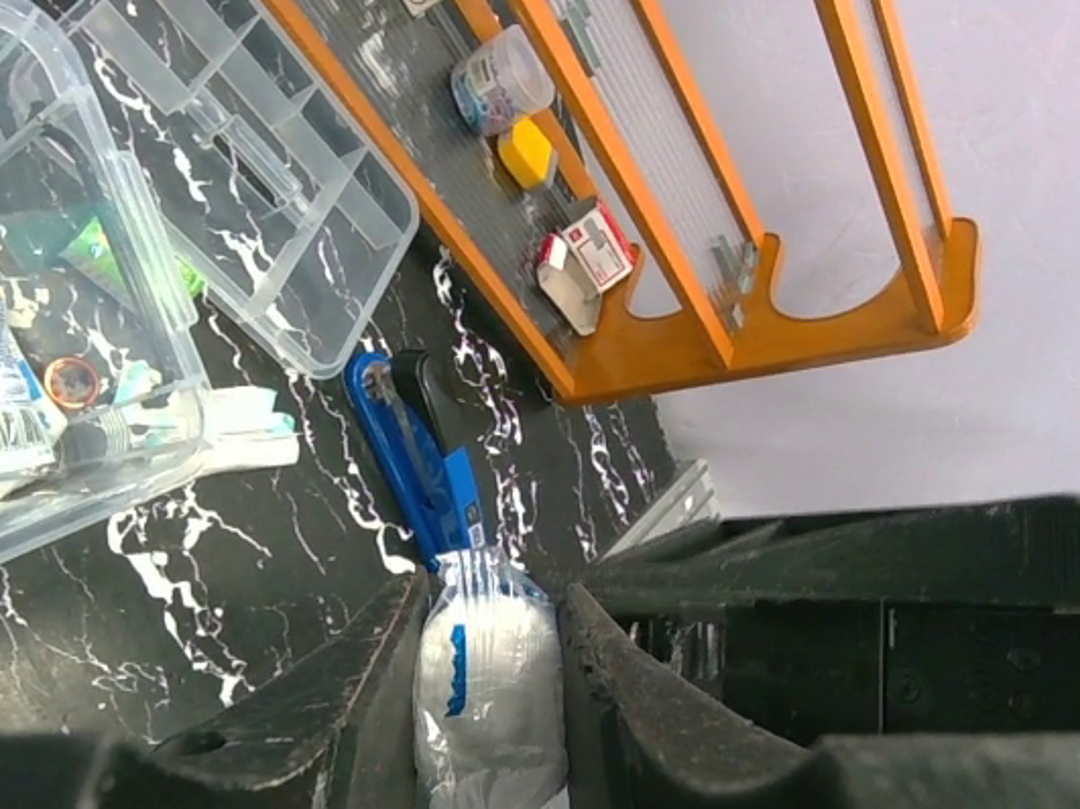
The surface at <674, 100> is 149 millimeters above the work surface.
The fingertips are 285 millimeters off the work surface.
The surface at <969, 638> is 348 millimeters above the work surface.
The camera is 382 millimeters above the work surface.
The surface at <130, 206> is 120 millimeters above the work surface.
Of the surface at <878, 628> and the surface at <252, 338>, the surface at <252, 338> is lower.
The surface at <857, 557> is 331 millimeters above the work surface.
